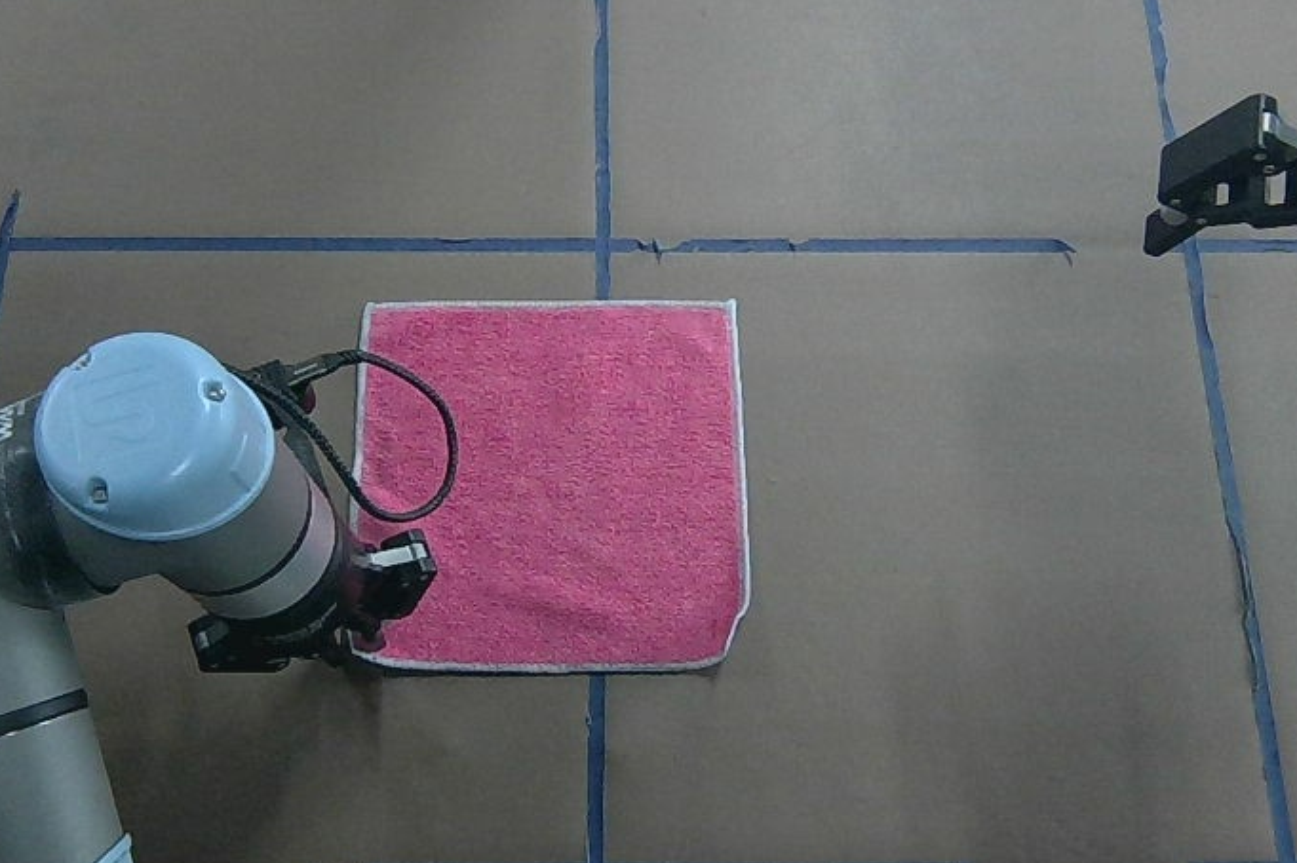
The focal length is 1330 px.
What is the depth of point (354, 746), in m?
0.783
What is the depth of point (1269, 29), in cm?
97.0
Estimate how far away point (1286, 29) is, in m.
0.968
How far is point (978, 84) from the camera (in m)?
0.943
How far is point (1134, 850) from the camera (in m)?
0.763
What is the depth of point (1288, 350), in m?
0.871
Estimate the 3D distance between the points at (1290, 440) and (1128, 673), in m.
0.196
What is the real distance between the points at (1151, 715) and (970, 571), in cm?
13.3
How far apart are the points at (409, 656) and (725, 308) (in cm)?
30.2
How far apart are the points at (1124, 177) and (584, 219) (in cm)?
37.7
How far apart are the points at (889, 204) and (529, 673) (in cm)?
39.5
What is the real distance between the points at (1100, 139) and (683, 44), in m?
0.301
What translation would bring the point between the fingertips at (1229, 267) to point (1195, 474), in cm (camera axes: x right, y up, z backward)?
6.1, -11.2, -18.5
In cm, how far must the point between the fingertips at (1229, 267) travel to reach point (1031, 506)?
22.5
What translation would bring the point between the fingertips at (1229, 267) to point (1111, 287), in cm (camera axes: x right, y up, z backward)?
2.6, 1.0, -23.4
